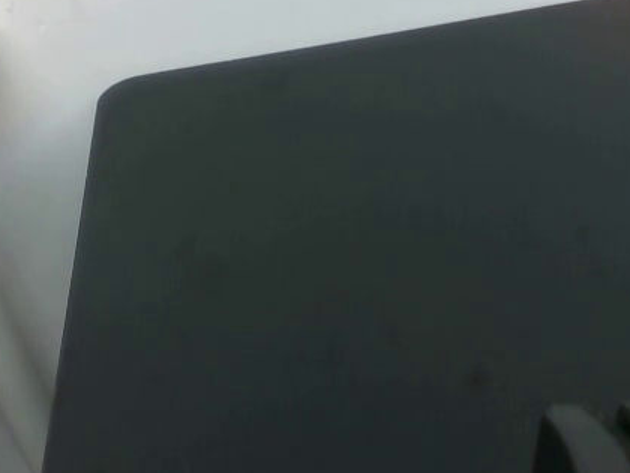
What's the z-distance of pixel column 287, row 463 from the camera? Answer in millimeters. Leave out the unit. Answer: 381
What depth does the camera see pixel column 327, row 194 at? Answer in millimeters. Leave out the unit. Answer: 511
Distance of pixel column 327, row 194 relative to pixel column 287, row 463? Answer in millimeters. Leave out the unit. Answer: 176
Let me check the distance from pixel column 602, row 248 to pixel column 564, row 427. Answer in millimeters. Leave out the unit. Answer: 366
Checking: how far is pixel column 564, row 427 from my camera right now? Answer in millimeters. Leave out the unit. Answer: 109
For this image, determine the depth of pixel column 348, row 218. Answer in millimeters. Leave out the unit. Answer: 494
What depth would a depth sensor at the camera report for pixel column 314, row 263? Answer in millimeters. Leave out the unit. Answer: 470
